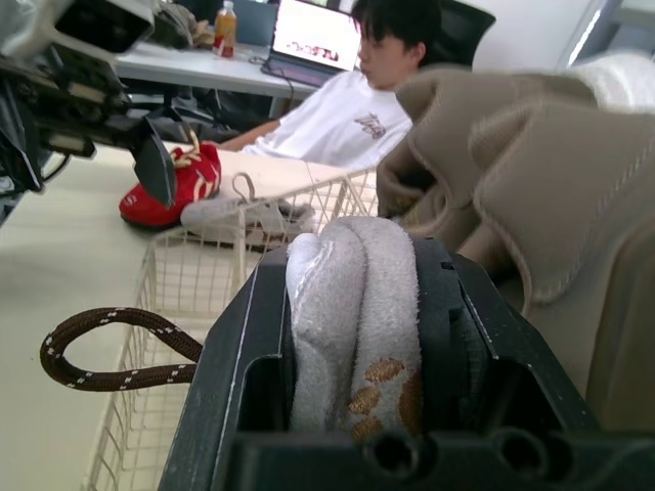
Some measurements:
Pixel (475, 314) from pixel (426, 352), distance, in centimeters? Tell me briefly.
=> Around 1.1 cm, point to point.
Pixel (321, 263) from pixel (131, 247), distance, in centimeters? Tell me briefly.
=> Around 42.5 cm, point to point.
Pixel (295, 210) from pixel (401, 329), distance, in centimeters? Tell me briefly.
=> Around 41.3 cm, point to point.
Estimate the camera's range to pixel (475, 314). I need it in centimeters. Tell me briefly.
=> Around 6.5 cm.
